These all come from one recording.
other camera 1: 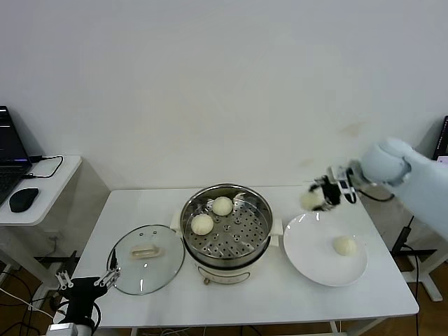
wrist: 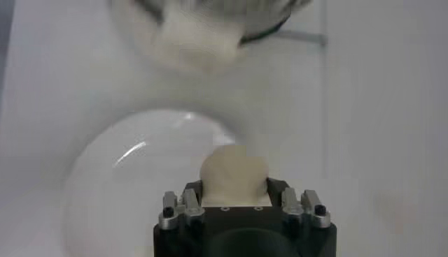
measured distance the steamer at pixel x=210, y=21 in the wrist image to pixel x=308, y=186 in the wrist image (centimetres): 42
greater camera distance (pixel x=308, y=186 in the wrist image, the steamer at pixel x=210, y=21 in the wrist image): pixel x=308, y=186 in the wrist image
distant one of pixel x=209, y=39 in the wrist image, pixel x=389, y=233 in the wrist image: pixel x=389, y=233 in the wrist image
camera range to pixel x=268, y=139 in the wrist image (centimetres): 49
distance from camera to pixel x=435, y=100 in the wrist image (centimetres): 72
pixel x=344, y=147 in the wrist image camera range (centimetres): 56
